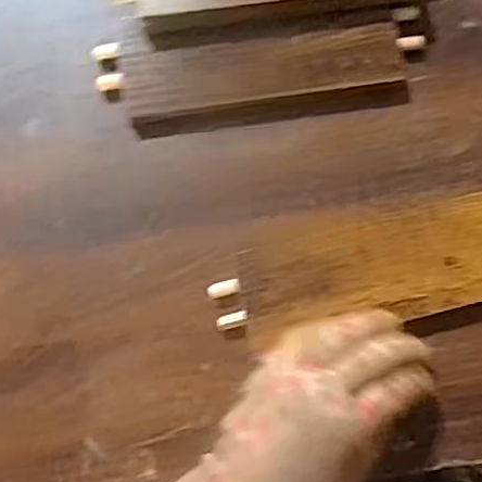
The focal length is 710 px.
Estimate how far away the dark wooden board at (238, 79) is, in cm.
45.4
